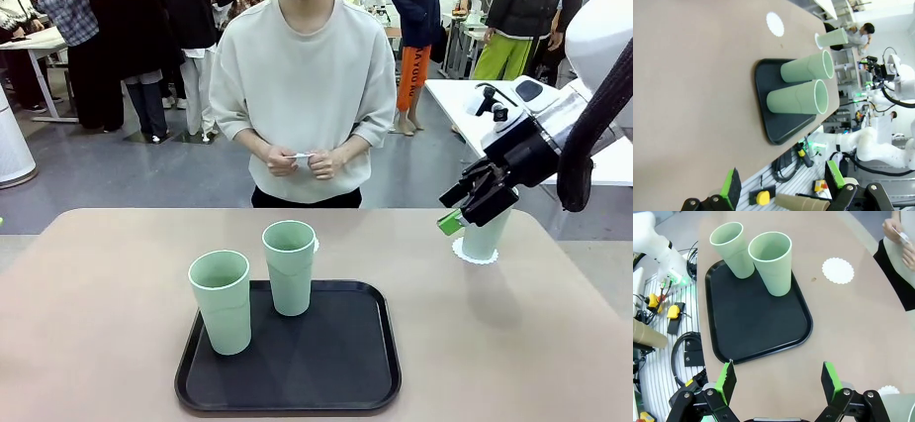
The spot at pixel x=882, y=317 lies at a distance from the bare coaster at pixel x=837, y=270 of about 19 centimetres.
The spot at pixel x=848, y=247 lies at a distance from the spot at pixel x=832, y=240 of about 6 centimetres.
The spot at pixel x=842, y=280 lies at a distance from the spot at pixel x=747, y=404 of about 42 centimetres.
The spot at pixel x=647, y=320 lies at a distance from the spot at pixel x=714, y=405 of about 83 centimetres.
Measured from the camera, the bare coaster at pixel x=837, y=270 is 43 centimetres away.
